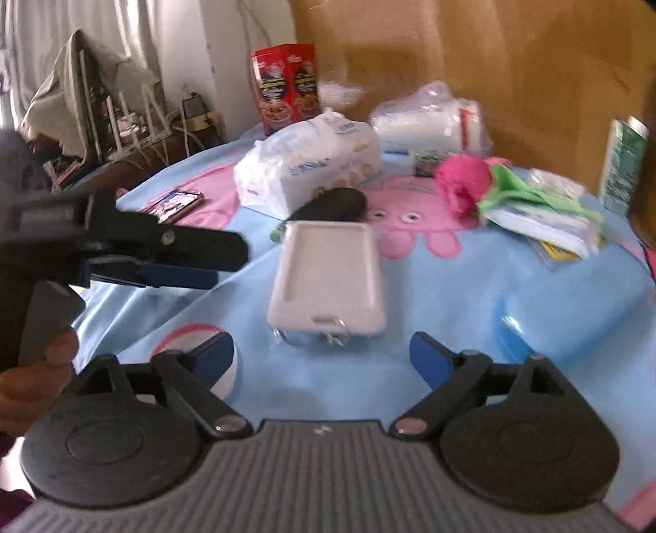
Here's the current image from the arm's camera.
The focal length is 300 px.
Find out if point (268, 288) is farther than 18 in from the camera No
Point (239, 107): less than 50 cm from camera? No
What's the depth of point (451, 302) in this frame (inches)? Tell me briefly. The camera sees point (451, 302) at a depth of 7.0 in.
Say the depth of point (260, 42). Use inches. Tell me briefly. Point (260, 42) appears at a camera distance of 24.2 in.
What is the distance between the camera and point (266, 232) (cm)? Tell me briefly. The camera sees point (266, 232) at a depth of 27.6 cm.
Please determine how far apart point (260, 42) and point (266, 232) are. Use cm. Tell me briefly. The distance from point (260, 42) to point (266, 232) is 64.0 cm.
